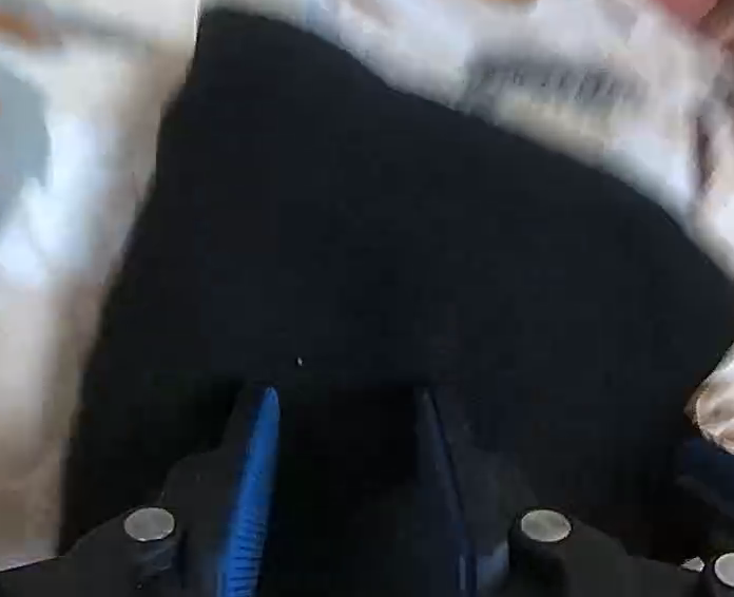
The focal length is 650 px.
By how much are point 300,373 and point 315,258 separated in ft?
0.100

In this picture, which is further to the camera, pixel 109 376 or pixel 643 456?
pixel 643 456

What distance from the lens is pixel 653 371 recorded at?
19.2cm

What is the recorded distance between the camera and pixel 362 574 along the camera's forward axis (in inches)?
5.52

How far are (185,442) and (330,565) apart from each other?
1.69 inches

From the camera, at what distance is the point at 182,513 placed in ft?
0.281

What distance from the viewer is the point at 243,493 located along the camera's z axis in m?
0.092

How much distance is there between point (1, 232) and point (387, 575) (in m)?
0.124

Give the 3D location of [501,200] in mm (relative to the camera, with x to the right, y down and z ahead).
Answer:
(41, -29, 193)

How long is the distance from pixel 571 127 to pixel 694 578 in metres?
0.317

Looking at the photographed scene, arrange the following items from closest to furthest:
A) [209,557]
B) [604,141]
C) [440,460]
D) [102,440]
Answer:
1. [209,557]
2. [440,460]
3. [102,440]
4. [604,141]

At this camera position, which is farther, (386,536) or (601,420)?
(601,420)

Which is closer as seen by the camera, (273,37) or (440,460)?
(440,460)

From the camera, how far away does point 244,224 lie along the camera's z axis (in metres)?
0.163

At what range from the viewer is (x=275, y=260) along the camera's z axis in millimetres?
161

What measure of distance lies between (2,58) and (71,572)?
152mm

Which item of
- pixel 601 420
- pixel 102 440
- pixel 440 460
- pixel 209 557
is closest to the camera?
pixel 209 557

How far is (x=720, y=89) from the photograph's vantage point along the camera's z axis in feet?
2.008

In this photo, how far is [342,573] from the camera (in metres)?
0.139

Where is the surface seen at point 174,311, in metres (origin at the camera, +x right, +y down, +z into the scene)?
(-0.045, 0.004, 0.149)

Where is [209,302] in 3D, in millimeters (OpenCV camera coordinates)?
(-37, 1, 152)

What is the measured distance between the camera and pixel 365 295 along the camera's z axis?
16.5 centimetres

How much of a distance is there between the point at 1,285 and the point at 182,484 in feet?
0.263
